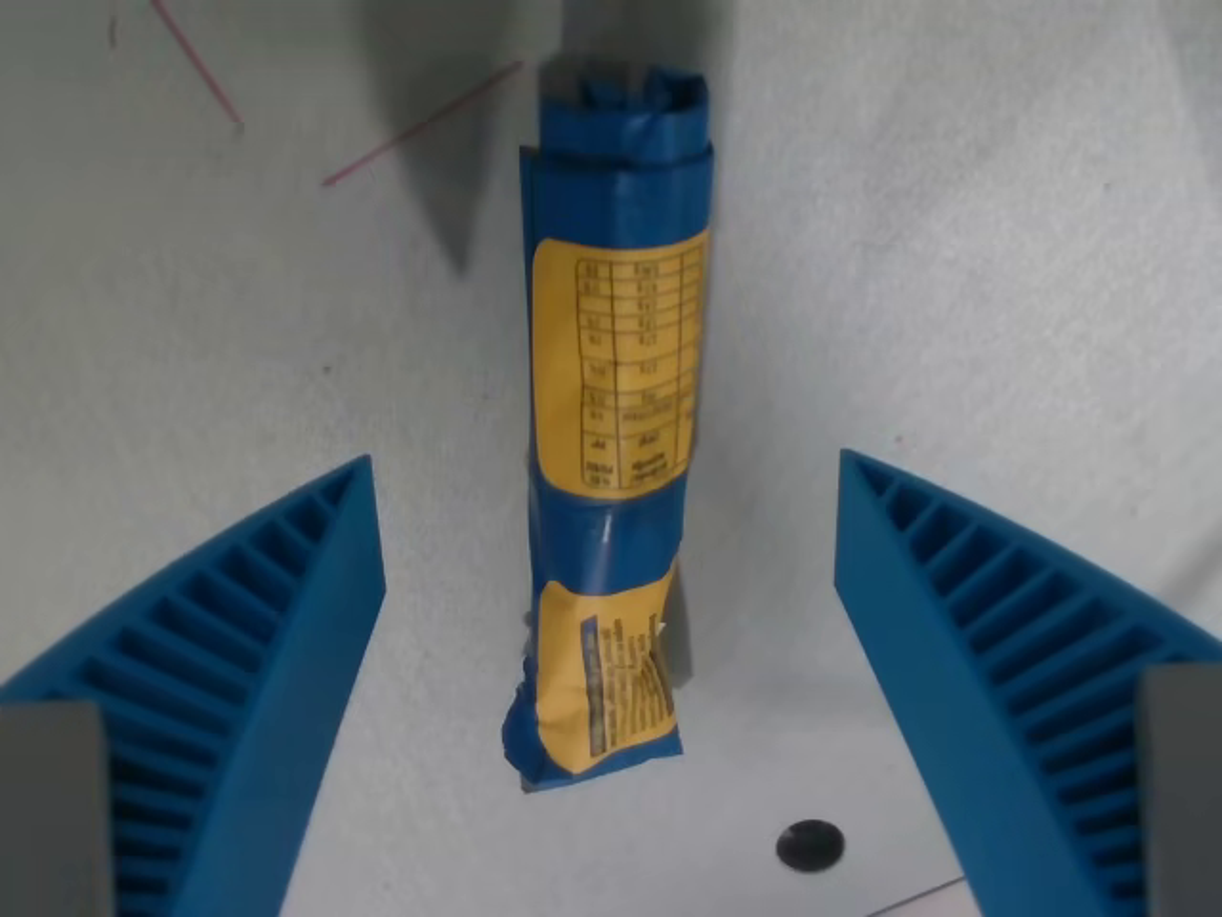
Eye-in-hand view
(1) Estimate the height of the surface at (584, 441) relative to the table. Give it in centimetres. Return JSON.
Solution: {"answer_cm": 3.3}
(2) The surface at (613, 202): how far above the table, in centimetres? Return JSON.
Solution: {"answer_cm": 3.4}
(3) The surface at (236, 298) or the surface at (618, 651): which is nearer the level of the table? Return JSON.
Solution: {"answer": "surface at (236, 298)"}
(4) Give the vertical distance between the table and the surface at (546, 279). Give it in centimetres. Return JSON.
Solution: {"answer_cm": 2.6}
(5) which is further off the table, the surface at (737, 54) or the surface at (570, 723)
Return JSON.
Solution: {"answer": "surface at (570, 723)"}
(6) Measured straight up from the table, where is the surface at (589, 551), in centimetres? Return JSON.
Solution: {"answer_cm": 3.4}
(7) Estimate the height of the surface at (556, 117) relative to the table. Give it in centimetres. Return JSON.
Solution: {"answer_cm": 2.4}
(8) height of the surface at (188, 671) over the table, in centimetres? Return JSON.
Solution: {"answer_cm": 13.6}
